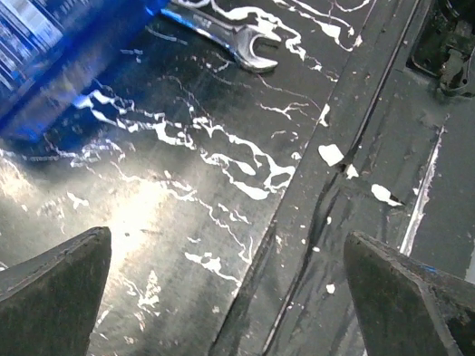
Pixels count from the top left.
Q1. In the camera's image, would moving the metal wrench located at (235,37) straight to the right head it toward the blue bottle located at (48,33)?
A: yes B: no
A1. B: no

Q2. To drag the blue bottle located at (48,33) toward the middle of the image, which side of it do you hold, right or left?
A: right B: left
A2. A: right

